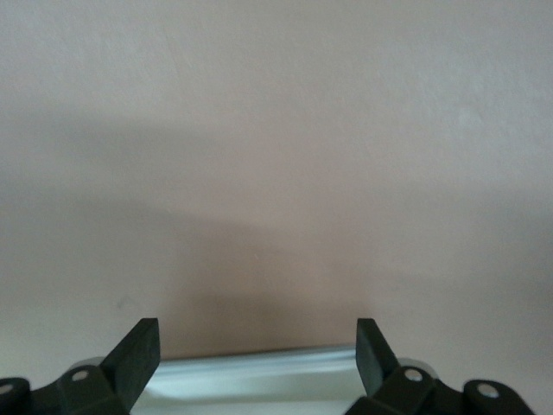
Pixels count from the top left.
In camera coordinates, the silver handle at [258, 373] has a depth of 34.9 cm.
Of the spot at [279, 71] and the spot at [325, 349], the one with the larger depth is the spot at [325, 349].
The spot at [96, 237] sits 34.2 cm from the camera.
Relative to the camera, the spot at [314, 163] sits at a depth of 31.1 cm.
